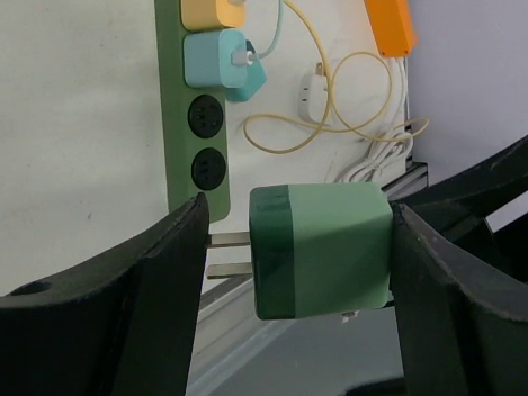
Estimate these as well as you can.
If you removed whichever of the teal plug at pixel column 320, row 239 or the green power strip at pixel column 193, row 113 is further right in the image, which would remain? Answer in JSON.
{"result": "the green power strip"}
In the camera image, with column numbers increasing leftward, does the green power strip have a larger or smaller column number than the gripper? Answer in JSON.
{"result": "larger"}
If someone said the teal plug at pixel column 320, row 239 is nearer the camera than the green power strip, would they be right or wrong? Answer in JSON.
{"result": "right"}
Using column numbers that increase to the right, is the column of the yellow plug at pixel column 211, row 8 the smaller number compared with the teal plug at pixel column 320, row 239? Answer in JSON.
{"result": "yes"}
If this scene were split into depth-ordered layers for compositing, would the layer for the teal plug at pixel column 320, row 239 sit above the layer for the green power strip? Answer in JSON.
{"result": "yes"}
